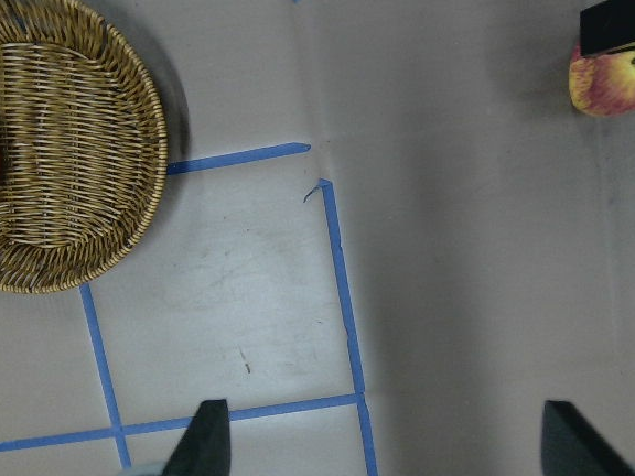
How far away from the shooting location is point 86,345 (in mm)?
485

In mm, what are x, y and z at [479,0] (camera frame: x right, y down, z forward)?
(136, -200, 427)

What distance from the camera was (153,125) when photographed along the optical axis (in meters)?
0.432

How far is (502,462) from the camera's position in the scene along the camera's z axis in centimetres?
47.2

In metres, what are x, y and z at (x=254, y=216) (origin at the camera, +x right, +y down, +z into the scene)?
(-0.057, -0.019, 0.461)

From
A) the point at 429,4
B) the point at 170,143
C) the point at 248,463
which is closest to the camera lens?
the point at 429,4

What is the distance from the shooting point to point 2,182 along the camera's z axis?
46.6cm

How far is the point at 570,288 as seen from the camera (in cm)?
44.9

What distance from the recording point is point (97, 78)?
0.451m

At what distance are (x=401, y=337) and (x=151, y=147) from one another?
27.7 centimetres

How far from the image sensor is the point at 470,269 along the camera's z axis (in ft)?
1.487

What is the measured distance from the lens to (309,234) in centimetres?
45.9

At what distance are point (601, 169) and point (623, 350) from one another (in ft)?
0.547

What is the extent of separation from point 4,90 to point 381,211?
1.139 ft

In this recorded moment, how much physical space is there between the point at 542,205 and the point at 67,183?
0.422m

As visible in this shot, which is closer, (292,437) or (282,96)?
(282,96)

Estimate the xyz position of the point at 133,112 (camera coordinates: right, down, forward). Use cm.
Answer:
(-15.9, -10.9, 45.0)

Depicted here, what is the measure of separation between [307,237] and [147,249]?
147 mm

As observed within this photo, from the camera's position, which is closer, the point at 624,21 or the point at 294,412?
the point at 624,21

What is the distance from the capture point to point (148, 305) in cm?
47.7

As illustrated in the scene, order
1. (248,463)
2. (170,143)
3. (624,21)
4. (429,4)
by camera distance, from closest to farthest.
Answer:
1. (624,21)
2. (429,4)
3. (170,143)
4. (248,463)

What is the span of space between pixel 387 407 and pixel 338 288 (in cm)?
12.2

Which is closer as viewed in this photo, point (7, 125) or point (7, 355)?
point (7, 125)
